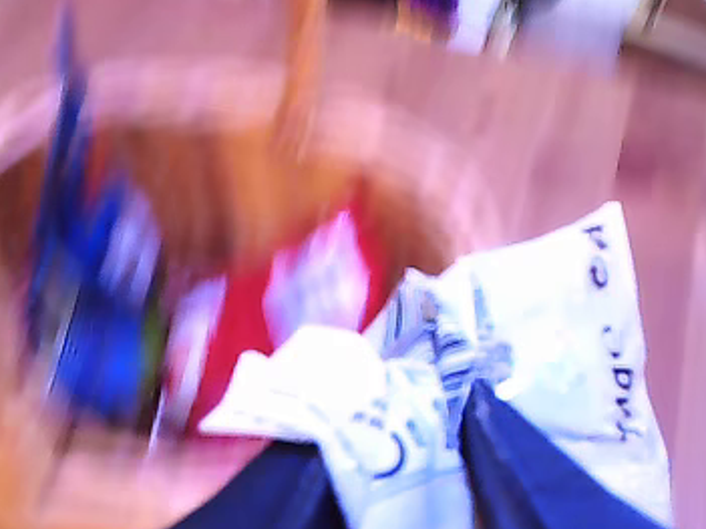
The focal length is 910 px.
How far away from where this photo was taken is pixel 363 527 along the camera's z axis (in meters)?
0.100

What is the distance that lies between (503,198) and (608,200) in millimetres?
58

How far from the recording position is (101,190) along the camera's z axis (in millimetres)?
353

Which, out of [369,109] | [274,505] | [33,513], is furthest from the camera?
[369,109]

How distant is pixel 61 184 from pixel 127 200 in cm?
4.4

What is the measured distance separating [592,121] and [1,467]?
39.5cm

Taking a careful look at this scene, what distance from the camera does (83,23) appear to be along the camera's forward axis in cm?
57.7

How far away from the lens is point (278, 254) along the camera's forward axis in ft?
1.250

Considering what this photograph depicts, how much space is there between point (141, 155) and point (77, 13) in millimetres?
253

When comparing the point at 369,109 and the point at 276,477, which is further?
the point at 369,109

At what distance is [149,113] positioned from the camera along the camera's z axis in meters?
0.362

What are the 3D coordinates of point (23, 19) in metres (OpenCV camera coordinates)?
(-0.209, -0.156, 0.578)

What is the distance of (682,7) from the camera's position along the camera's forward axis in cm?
157.9

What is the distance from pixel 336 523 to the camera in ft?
0.380

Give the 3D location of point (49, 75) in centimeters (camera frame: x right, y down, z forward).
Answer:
(-18.1, -11.3, 54.4)

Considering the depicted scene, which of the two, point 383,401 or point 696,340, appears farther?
point 696,340

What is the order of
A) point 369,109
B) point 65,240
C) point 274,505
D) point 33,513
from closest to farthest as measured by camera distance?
point 274,505 → point 33,513 → point 65,240 → point 369,109

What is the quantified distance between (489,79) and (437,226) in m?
0.263

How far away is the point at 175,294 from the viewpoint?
408 millimetres

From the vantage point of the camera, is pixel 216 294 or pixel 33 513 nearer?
pixel 33 513

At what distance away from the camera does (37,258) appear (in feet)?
1.041

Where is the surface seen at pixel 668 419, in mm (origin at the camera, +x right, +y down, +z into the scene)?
(141, 69, 408)

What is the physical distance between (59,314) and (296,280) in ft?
0.300
